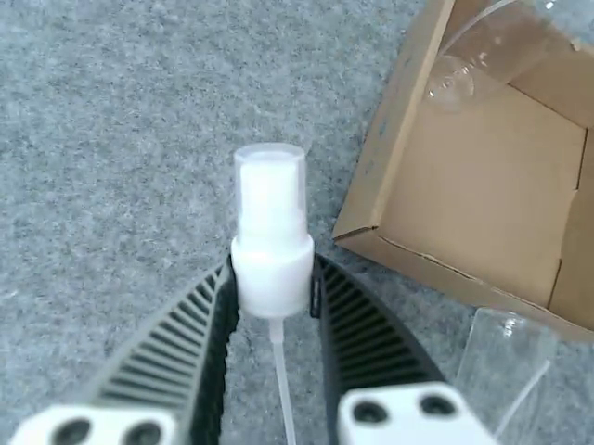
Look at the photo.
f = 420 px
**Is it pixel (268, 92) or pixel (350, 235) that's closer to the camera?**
pixel (350, 235)

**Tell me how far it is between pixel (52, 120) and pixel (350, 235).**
0.161 m

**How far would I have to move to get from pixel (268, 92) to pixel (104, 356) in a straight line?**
0.164 m

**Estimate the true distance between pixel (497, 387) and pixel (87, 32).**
0.289 m

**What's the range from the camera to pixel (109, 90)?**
0.222 m

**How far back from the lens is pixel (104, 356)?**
0.196 m

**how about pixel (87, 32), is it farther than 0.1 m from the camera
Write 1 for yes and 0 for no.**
1

